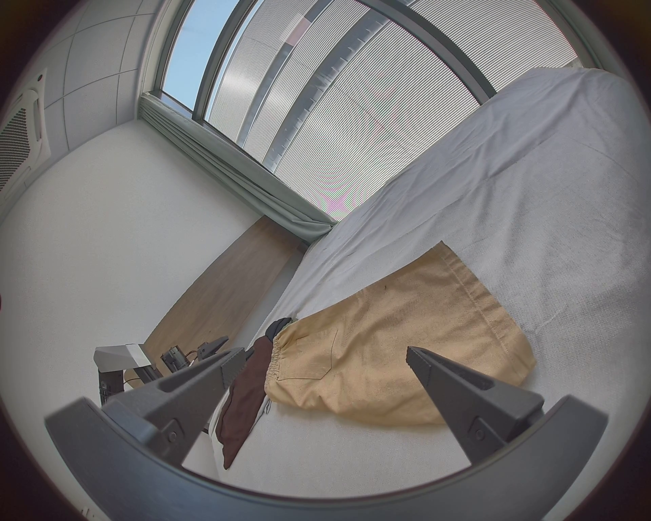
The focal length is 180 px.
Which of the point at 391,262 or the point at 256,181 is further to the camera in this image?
the point at 256,181

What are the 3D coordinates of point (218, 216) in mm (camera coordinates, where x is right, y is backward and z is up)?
(-787, -1161, 335)

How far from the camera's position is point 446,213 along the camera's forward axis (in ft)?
1.059

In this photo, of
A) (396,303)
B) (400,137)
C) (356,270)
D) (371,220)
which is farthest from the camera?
(400,137)

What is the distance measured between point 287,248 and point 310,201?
0.401m

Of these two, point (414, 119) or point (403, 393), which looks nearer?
point (403, 393)

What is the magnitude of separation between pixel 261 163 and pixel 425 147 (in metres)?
1.176

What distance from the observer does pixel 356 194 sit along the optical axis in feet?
3.869

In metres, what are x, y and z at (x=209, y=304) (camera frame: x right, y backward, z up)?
(-0.658, -0.879, -0.245)

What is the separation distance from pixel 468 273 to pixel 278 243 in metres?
1.284

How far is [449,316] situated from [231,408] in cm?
63.0

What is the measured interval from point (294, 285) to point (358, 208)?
0.604 meters

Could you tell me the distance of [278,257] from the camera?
50.63 inches

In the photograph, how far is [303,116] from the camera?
37.17 inches

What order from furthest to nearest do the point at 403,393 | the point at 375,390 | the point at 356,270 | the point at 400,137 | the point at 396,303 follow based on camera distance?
the point at 400,137
the point at 356,270
the point at 396,303
the point at 375,390
the point at 403,393

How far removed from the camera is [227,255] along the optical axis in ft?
3.532

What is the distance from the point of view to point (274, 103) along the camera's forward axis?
3.048 ft

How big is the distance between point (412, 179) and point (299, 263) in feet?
3.222

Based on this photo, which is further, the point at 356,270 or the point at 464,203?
the point at 356,270

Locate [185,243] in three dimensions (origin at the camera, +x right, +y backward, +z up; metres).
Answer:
(-0.902, -0.951, 0.117)

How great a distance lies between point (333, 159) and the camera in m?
1.067

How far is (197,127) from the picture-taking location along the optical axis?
3.188ft

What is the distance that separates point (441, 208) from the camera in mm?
350
